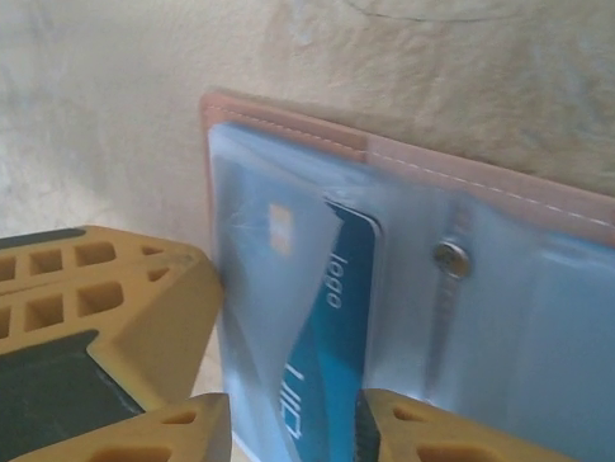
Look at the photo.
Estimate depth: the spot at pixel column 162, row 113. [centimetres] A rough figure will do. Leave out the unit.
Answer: 15
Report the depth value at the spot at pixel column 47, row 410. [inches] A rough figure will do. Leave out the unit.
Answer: 4
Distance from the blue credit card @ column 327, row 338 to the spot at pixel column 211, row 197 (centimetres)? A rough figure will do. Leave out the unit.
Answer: 6
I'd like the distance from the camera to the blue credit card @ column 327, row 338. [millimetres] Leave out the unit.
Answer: 109
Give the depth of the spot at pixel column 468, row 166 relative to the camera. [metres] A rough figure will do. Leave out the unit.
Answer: 0.08
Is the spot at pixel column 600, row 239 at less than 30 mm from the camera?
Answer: No.
